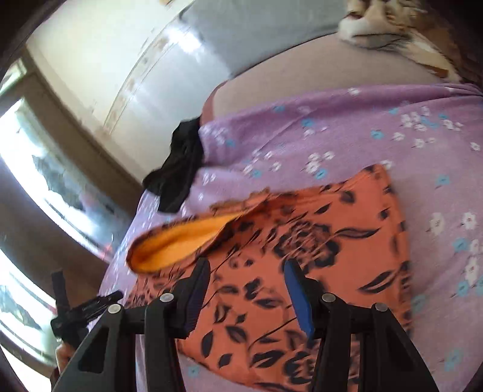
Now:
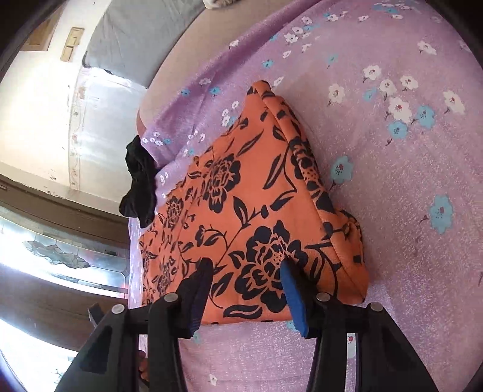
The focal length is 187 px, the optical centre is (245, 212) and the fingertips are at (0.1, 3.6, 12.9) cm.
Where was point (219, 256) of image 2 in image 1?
[273, 326]
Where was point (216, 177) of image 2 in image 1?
[302, 240]
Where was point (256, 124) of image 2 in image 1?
[369, 215]
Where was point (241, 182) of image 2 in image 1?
[334, 268]
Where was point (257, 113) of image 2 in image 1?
[373, 204]
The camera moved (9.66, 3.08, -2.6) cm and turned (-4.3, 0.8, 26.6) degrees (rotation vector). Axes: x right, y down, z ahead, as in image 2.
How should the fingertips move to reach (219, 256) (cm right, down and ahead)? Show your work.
In image 1: (273, 326)
Lens distortion: too large to triangulate
Depth by eye ≈ 18.4 cm
Right of the camera = (x - centre x) × depth / focal length = (219 - 245) × 18.4 / 187 = -2.6 cm
Down from the camera = (y - centre y) × depth / focal length = (256 - 212) × 18.4 / 187 = 4.3 cm
Offset = (right, down, depth) - fingertips = (-2.6, 4.3, 18.4) - (0.1, 3.6, 12.9) = (-2.7, 0.7, 5.5) cm
Would closing now pinch that exact spot? no
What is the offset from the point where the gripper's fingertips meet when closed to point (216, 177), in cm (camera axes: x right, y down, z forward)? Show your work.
In image 1: (302, 240)
Lens distortion: small
With the camera's turn undone = (302, 240) rotated by (4.3, -0.8, -26.6) degrees = (302, 199)
Parallax in x = 302 - 216 = 86 px
Pixels from centre = 302 - 245 = 57 px
Depth = (focal length × move right - pixels from centre × move ahead) / parallax = (187 × 9.66 - 57 × (-2.6)) / 86 = (1806.42 - (-148.2)) / 86 = 1954.62 / 86 = 22.7 cm
Right of the camera = (x - centre x) × depth / focal length = (216 - 245) × 22.7 / 187 = -3.5 cm
Down from the camera = (y - centre y) × depth / focal length = (177 - 212) × 22.7 / 187 = -4.2 cm
Offset = (right, down, depth) - fingertips = (-3.5, -4.2, 22.7) - (0.1, 3.6, 12.9) = (-3.6, -7.8, 9.8) cm
Would closing now pinch that exact spot? no
